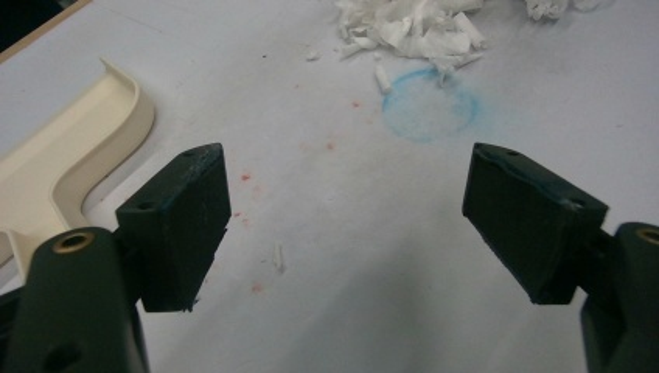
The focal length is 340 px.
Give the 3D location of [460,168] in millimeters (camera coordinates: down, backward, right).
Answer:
(-8, -146, 57)

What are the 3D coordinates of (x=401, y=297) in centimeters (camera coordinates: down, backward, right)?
(4.1, -12.5, 2.7)

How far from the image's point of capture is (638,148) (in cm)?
13.2

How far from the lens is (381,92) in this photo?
181 mm

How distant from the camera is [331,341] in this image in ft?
0.402

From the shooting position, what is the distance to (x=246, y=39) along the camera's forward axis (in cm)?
24.3

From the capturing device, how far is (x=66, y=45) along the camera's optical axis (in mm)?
315

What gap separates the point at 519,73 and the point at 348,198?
106 millimetres

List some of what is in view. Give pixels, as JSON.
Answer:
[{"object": "faint blue chalk ring", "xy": [426, 106]}]

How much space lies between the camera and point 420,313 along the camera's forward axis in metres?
0.120

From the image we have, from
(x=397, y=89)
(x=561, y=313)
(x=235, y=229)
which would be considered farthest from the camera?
(x=397, y=89)

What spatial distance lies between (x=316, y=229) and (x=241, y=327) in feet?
0.162

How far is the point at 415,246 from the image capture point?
0.437ft

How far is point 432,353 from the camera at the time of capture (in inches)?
4.44

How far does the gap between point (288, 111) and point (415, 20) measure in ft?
0.303

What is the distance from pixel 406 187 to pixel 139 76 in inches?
8.73

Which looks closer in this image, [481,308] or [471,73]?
[481,308]

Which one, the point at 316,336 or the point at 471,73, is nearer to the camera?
the point at 316,336
